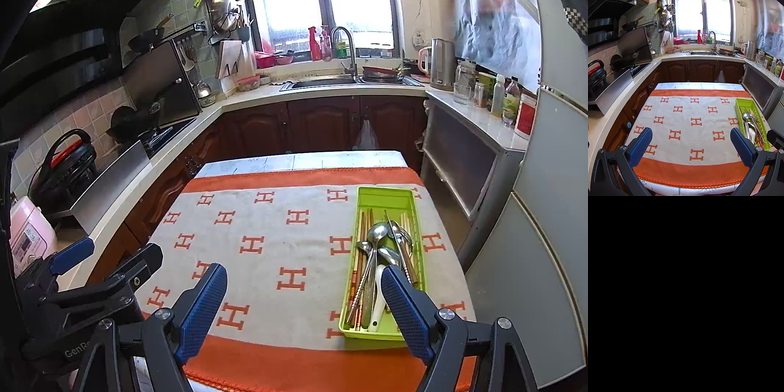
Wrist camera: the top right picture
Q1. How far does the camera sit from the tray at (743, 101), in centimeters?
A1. 43.6cm

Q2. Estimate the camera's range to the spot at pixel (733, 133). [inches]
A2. 3.8in

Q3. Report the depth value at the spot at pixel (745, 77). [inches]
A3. 40.2in

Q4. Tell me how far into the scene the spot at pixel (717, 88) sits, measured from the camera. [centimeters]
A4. 60.9cm

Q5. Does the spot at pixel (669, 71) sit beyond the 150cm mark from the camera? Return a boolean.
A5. False

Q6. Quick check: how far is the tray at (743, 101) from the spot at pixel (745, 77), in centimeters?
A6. 79.8cm

